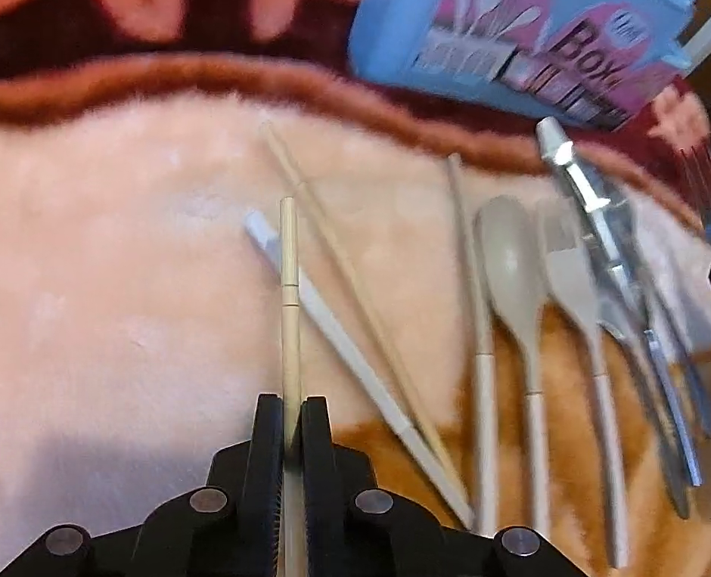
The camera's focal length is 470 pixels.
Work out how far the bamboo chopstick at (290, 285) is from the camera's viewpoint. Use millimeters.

144 millimeters.

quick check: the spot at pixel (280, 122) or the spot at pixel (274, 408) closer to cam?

The spot at pixel (274, 408).

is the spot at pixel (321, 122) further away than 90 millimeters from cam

Yes.

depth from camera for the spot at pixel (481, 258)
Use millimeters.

178 millimeters.

